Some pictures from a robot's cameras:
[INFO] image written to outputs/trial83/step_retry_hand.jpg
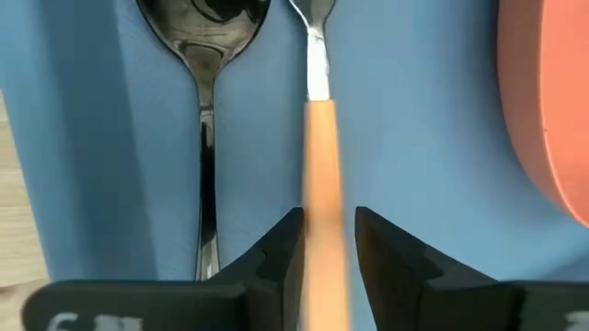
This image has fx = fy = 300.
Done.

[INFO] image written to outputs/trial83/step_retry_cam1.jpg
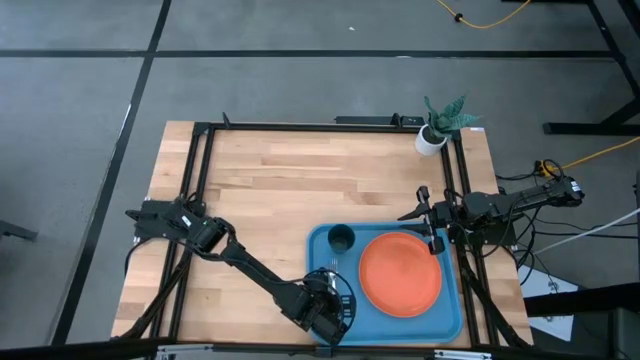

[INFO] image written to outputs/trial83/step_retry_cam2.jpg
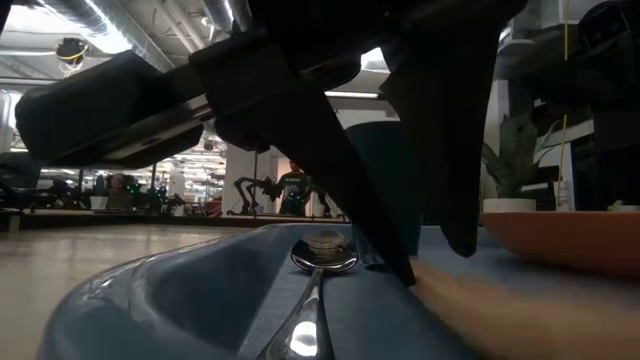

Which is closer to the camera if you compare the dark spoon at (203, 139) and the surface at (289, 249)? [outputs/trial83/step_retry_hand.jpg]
surface at (289, 249)

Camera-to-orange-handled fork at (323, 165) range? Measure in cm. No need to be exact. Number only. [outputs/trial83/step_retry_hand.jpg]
11

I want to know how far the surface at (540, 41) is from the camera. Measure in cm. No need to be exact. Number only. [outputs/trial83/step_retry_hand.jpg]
12

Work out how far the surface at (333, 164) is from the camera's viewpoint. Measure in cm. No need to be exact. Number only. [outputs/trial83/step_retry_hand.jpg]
11

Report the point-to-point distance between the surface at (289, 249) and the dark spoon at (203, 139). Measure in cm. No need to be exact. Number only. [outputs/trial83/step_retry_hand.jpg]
5

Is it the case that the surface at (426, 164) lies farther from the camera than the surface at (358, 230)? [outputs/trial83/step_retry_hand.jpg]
Yes.

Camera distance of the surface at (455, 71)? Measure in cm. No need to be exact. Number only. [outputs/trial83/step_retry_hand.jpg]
14

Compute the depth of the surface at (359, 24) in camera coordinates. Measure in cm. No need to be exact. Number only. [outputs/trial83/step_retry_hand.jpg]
11

